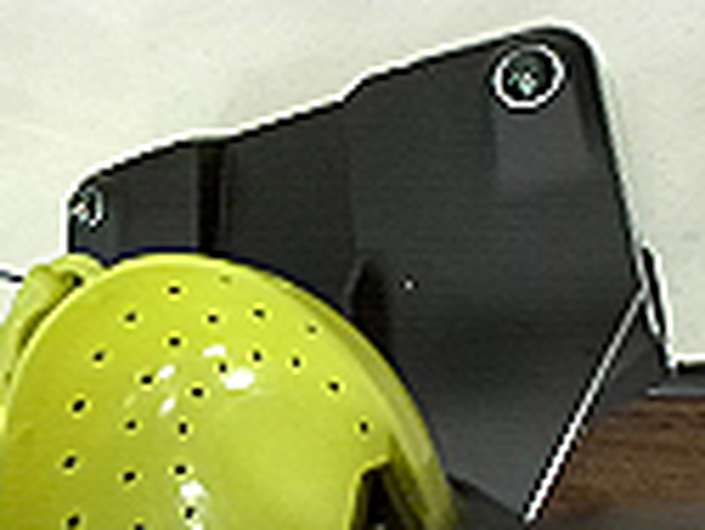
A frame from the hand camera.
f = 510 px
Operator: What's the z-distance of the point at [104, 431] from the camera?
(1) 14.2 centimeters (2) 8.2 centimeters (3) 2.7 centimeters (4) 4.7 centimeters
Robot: (1) 14.2 centimeters
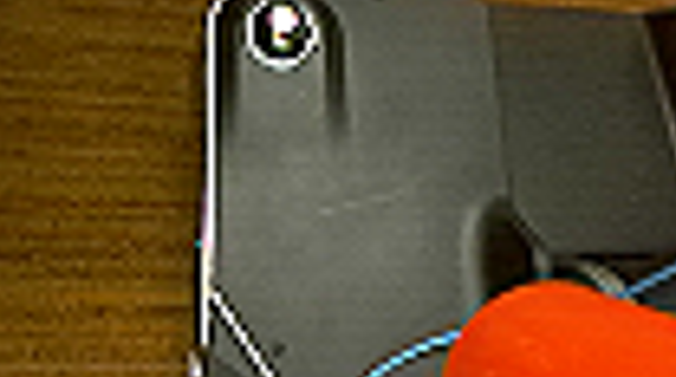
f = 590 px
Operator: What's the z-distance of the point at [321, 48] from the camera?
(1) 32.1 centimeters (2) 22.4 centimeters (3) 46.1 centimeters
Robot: (3) 46.1 centimeters
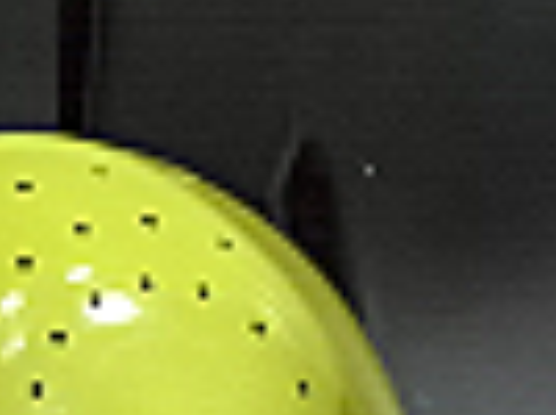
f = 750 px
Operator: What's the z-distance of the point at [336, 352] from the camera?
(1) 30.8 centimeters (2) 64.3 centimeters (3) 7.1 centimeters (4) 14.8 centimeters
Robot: (4) 14.8 centimeters
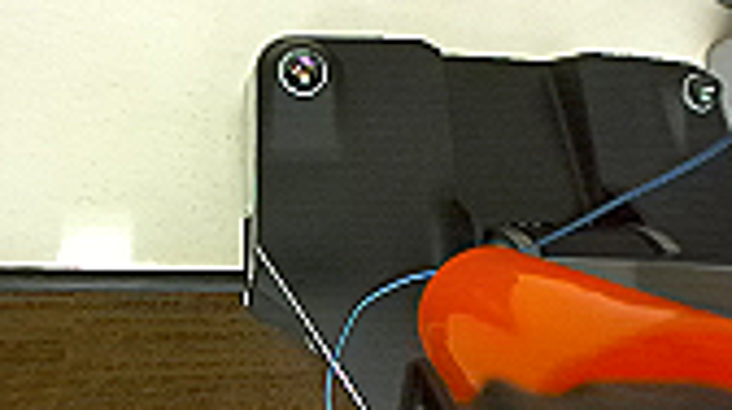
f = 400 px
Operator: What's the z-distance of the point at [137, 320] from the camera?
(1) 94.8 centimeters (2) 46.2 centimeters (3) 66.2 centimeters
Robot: (3) 66.2 centimeters
